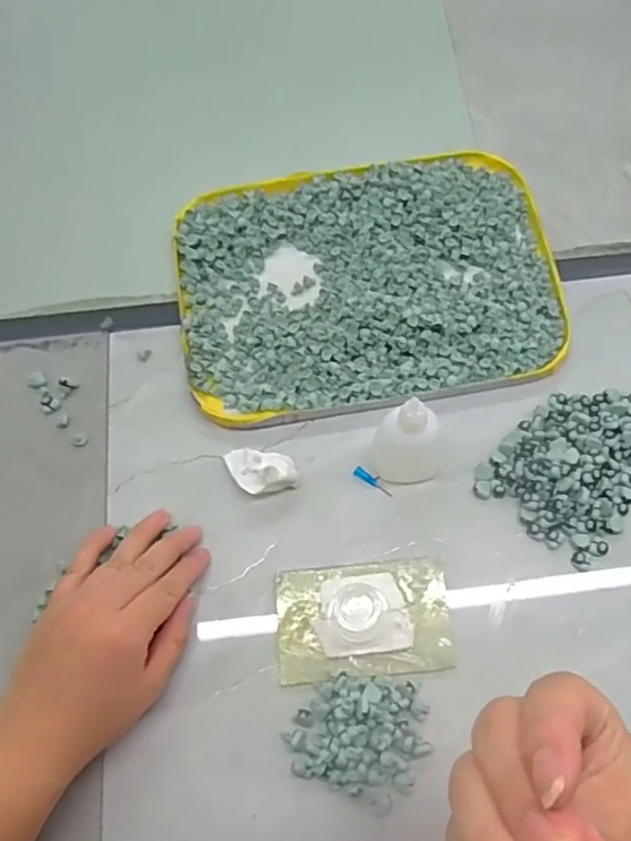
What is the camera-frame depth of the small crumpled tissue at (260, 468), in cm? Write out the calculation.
Opposite edges: (228, 471), (297, 472)
Actual span across the line of sight ≈ 4.6 cm
Apparent span = √((297 - 228)² + (472 - 471)²) = 69 px
Focal length ≈ 630 px
Distance = focal length · actual span / apparent span = 630 · 4.6 / 69 = 42.0 cm
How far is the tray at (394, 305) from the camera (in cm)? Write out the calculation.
Opposite edges: (178, 315), (551, 253)
Actual span across the line of sight ≈ 28.0 cm
Apparent span = √((551 - 178)² + (315 - 253)²) = 378 px
Distance = focal length · actual span / apparent span = 630 · 28.0 / 378 = 46.7 cm
